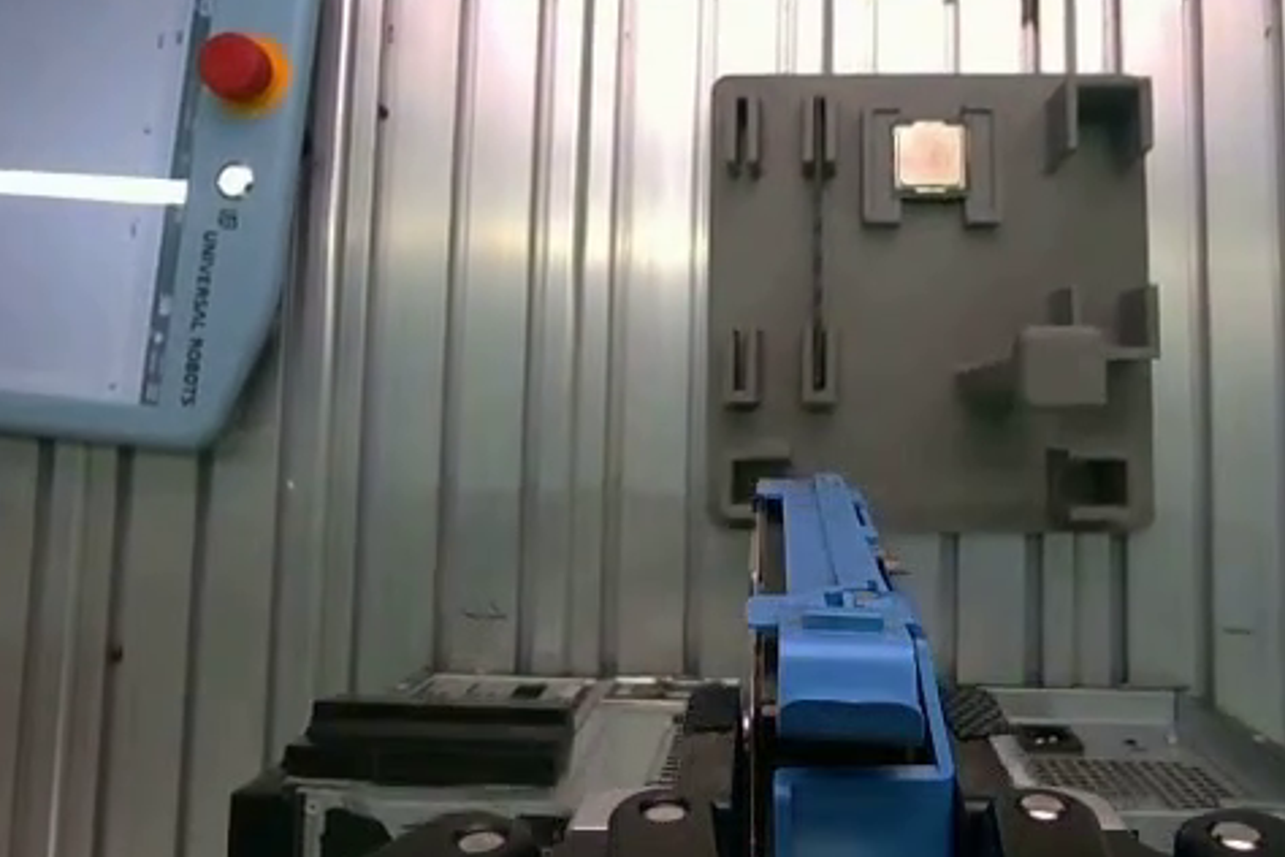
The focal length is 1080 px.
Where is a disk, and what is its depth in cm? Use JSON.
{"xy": [841, 660], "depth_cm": 13.0}
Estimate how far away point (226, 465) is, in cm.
52.0
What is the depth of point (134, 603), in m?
0.52
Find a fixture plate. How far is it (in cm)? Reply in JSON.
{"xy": [795, 443], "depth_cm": 50.4}
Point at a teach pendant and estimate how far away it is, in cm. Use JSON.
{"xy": [66, 117], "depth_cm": 50.2}
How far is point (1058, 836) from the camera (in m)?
0.11
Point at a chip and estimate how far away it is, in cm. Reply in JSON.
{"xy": [925, 158], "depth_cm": 50.3}
